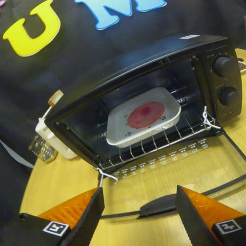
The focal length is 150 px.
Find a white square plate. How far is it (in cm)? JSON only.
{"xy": [119, 128], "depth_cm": 28.9}
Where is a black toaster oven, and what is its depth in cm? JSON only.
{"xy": [165, 58], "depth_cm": 17.3}
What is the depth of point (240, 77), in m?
0.194
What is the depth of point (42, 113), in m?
0.629
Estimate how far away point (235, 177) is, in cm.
18.7
